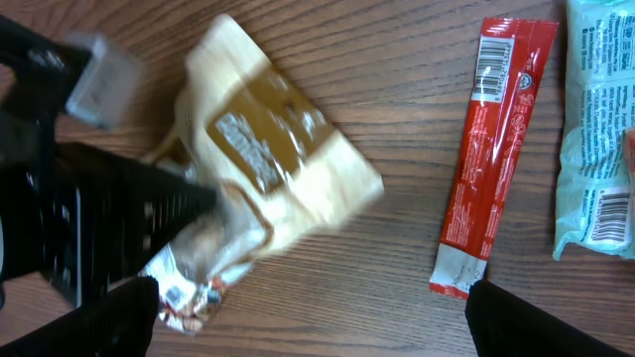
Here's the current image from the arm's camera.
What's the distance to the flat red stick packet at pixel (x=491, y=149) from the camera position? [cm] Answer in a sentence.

The estimated depth of the flat red stick packet at pixel (x=491, y=149) from the camera is 17.0cm.

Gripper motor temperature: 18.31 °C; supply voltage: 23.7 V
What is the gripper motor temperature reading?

The gripper motor temperature is 18.31 °C.

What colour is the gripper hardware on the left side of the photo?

The gripper hardware on the left is mostly black.

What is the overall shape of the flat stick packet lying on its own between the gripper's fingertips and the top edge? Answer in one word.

Rectangular

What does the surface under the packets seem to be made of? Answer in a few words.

Wood, or a wood-look material

